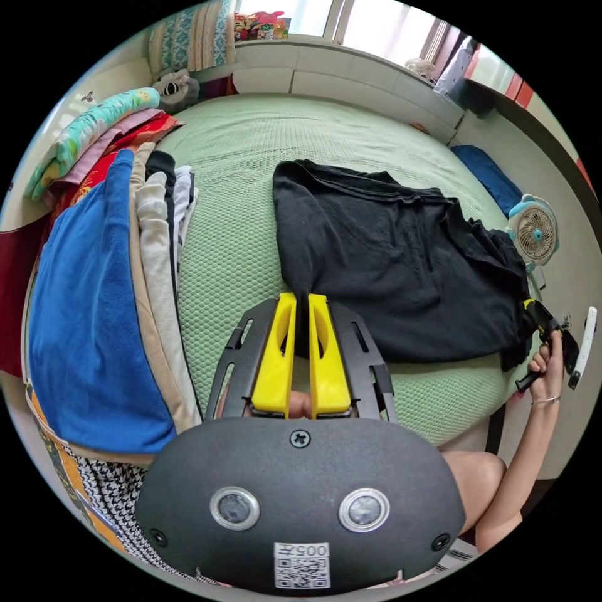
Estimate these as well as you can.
The depth at the spot at pixel [374, 322] is 7.6 inches.
The spot at pixel [334, 374] sits 2.9 inches from the camera.
From the lens, the spot at pixel [377, 278] is about 8.1 inches away.
From where the picture was taken, the spot at pixel [194, 288] is about 6.8 inches away.
